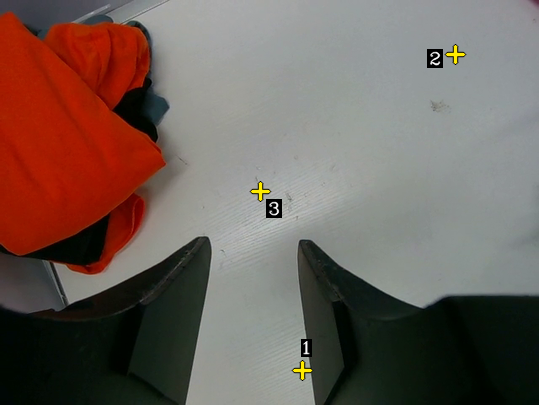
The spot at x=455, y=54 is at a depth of 14.3 inches.
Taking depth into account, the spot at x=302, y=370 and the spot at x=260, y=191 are 7.9 inches apart.
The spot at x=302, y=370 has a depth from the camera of 14.1 inches.
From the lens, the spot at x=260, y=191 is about 14.7 inches away.
